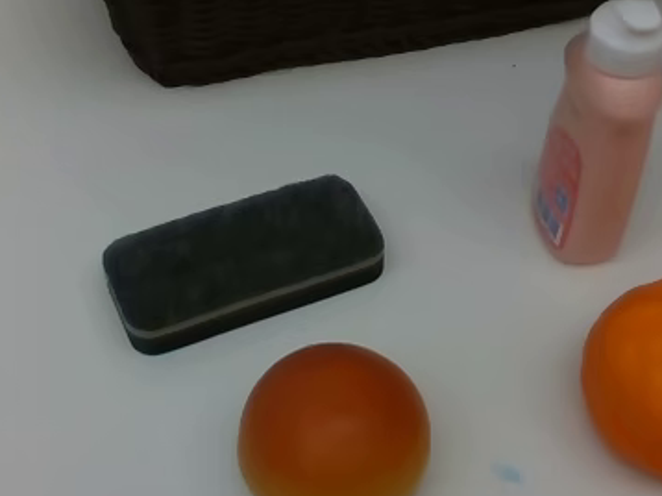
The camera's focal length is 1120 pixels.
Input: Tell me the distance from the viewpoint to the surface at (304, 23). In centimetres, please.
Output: 49.5
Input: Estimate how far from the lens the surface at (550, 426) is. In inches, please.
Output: 15.5
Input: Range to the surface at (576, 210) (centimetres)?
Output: 41.6
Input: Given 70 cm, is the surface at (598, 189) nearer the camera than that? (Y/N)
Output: Y
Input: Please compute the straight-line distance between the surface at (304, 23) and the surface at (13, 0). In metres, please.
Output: 0.157
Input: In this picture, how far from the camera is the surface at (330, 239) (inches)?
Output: 16.9
